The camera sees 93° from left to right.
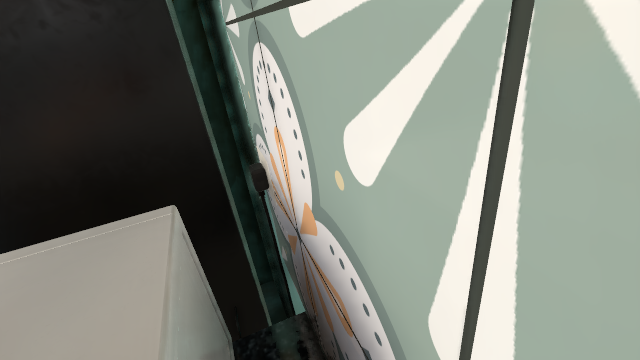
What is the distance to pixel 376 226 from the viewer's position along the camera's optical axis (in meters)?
0.143

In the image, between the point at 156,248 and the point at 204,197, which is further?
the point at 204,197

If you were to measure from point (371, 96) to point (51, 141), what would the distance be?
54.6 cm

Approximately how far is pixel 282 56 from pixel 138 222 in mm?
267

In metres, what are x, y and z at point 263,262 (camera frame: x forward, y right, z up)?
(1.704, -0.319, -0.466)

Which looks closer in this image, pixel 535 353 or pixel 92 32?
pixel 535 353

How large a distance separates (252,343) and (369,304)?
39.8cm

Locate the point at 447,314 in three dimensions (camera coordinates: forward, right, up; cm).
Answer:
(10.7, 4.5, -4.8)

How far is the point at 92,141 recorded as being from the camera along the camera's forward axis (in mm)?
475

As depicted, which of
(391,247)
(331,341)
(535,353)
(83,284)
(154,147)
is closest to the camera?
(535,353)

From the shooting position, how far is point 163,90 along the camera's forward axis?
1.585 feet

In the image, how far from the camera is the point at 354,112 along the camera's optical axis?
131 mm

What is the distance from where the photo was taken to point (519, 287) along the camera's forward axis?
0.241ft

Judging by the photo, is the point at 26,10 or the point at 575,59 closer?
the point at 575,59

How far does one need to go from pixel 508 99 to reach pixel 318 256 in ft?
0.825

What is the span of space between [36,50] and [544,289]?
23.14 inches

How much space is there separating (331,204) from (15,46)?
496 mm

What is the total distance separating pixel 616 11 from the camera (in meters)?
0.043

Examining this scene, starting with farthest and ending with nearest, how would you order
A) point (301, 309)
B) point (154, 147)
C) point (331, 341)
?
point (301, 309)
point (154, 147)
point (331, 341)

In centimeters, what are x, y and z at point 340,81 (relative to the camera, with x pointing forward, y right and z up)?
(13.5, 0.9, 4.4)

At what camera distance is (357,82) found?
4.75 inches

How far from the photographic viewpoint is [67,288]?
0.266m

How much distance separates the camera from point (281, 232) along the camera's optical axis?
0.549 m
